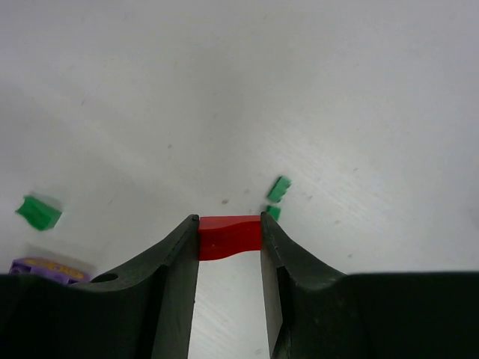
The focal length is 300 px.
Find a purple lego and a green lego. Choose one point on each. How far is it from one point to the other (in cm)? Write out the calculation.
Purple lego: at (57, 272), depth ≈ 24.4 cm
Green lego: at (40, 215), depth ≈ 24.7 cm
Difference in the image plane ≈ 5.0 cm
Depth difference = 24.7 - 24.4 = 0.3 cm
Distance = sqrt(difference in the image plane^2 + depth difference^2) = sqrt(5.0^2 + 0.3^2) = 5.0 cm
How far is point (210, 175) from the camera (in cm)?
26.9
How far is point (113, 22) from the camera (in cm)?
26.0
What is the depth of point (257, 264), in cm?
27.3
